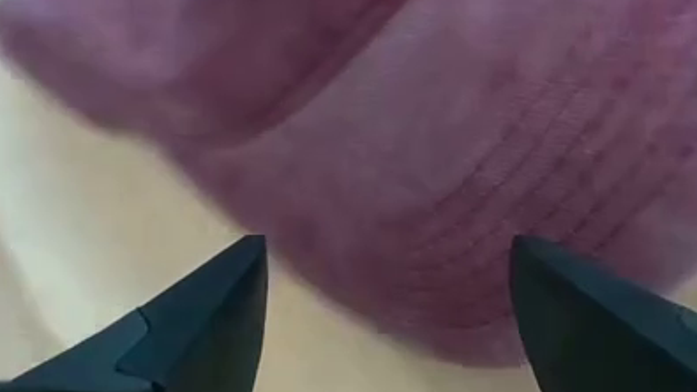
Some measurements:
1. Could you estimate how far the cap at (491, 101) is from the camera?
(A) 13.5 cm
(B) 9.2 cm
A
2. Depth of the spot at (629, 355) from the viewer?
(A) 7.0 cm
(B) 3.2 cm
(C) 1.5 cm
A
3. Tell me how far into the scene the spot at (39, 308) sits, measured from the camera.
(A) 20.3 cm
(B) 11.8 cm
A
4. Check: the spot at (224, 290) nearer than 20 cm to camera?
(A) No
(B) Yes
B
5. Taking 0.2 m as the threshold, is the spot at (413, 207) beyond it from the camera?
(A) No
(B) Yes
A
